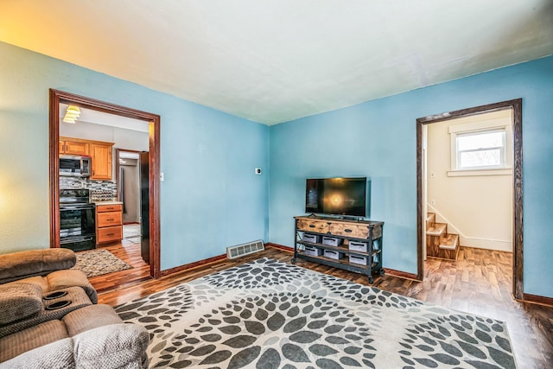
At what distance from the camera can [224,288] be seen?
292cm

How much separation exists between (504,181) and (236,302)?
5.40 m

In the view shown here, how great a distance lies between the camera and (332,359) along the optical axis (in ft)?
5.62

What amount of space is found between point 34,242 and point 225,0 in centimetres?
288

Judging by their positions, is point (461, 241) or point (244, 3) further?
point (461, 241)

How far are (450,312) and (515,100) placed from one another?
7.88ft

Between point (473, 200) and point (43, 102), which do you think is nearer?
point (43, 102)

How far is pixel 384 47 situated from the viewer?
2.29 m

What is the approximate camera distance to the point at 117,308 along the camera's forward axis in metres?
2.44

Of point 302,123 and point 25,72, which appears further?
point 302,123

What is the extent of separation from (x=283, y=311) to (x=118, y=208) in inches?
190

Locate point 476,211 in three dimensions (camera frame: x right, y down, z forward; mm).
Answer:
(4094, 548, 4828)

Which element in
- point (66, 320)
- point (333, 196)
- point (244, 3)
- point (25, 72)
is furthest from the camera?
point (333, 196)

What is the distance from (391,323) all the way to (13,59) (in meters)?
4.38

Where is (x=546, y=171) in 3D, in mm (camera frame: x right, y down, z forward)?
(2859, -137, 2498)

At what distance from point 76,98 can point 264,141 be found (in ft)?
10.2

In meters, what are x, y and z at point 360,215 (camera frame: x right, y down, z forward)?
(1.25, 0.46, 3.51)

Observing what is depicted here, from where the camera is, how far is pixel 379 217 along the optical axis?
3586 millimetres

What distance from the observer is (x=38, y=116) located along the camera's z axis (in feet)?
7.86

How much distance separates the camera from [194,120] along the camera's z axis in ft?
12.4

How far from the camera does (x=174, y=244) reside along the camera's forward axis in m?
3.50

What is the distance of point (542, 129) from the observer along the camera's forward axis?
8.24ft

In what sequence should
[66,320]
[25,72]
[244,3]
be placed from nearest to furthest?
[66,320], [244,3], [25,72]
